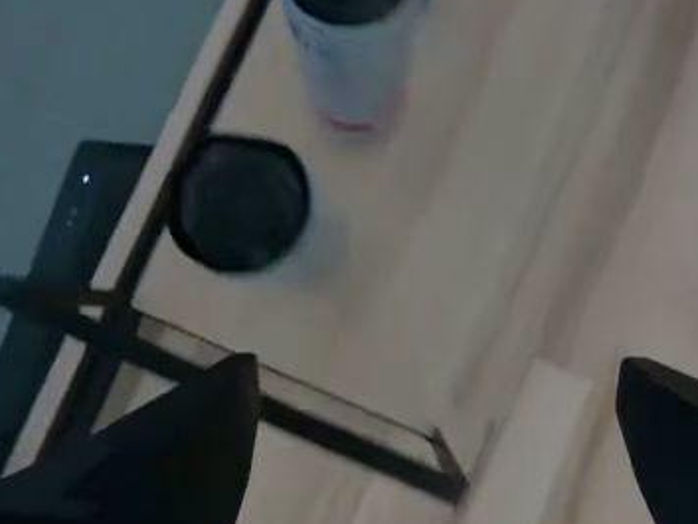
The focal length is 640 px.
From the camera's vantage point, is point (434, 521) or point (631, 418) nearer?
point (631, 418)

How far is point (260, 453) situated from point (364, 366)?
4.01 inches

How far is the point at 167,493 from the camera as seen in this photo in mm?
67

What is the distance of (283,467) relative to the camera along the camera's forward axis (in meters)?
0.42

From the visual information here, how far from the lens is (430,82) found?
0.40 metres

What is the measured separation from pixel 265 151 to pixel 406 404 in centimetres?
19.8

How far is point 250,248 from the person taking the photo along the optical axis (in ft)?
0.78

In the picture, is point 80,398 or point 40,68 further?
point 40,68

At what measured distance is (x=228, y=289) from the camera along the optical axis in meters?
0.39

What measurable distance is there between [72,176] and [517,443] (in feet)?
2.11

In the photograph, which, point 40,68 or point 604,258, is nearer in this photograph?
point 604,258

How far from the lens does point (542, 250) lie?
1.406ft

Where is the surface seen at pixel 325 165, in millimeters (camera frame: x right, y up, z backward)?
(-14, 59, -397)

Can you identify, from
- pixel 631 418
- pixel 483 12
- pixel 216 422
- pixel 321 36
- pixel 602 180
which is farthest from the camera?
pixel 602 180

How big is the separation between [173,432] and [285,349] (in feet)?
1.03

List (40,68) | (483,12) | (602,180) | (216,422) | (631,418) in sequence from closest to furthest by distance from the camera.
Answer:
(216,422), (631,418), (483,12), (602,180), (40,68)

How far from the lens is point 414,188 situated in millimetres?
393

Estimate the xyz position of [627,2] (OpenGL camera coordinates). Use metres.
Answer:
(0.199, 0.185, -0.446)

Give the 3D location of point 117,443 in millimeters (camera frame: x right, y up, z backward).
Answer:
(-25, -20, -70)

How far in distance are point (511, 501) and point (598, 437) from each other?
0.236 feet

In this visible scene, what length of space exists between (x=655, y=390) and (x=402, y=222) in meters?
0.30

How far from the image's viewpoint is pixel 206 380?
90mm

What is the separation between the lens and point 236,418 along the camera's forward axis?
3.50 inches
